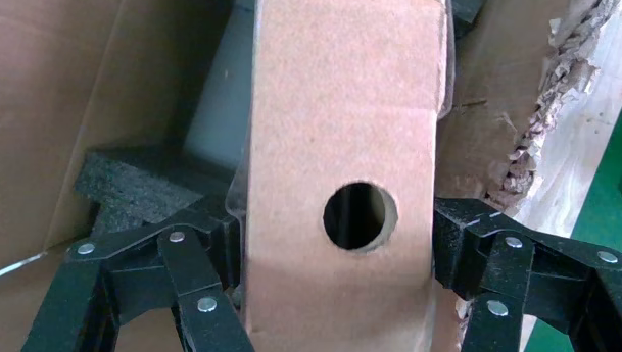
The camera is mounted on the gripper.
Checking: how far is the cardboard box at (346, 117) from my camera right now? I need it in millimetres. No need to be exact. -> It's 119 mm away.
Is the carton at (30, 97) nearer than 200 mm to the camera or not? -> no
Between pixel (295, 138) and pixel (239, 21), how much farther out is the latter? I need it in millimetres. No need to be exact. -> Pixel (239, 21) is farther by 347 mm.
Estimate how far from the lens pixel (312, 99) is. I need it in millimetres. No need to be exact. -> It's about 118 mm away.
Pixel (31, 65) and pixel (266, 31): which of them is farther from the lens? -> Pixel (31, 65) is further.
